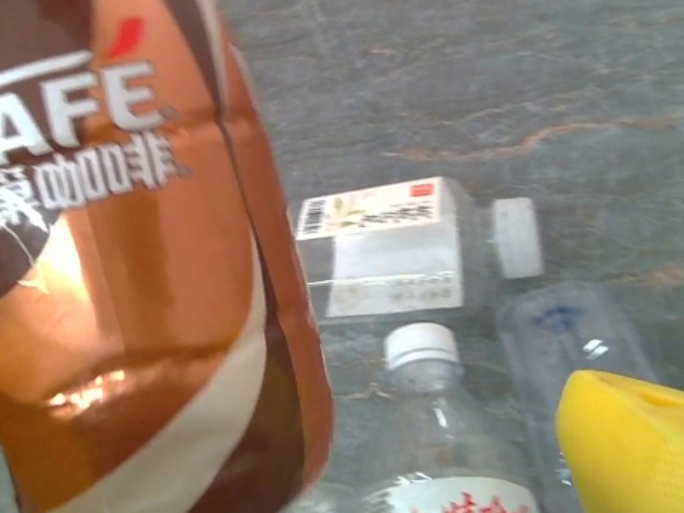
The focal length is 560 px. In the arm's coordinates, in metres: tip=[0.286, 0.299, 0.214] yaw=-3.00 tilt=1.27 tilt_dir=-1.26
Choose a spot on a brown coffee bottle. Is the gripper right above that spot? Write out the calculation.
Brown coffee bottle: at (119, 247)
Where the gripper would land: (282, 396)
Offset right in the image ≈ -0.006 m
Offset up in the image ≈ 0.008 m
Image right, in the arm's axes = (cos(yaw), sin(yaw)) = (cos(-3.00), sin(-3.00)) = (-0.990, -0.141)
Image up, in the arm's axes = (-sin(yaw), cos(yaw)) = (0.141, -0.990)
Move = offset right · image right + offset up · image up = -0.006 · (-0.990, -0.141) + 0.008 · (0.141, -0.990) = (0.007, -0.007) m
Goal = tip + move = (0.286, 0.299) + (0.007, -0.007) = (0.293, 0.292) m
Length of the move = √(0.007² + (-0.007)²) = 0.010 m
Lined up (within 0.02 m)? 0.010 < 0.02, so yes
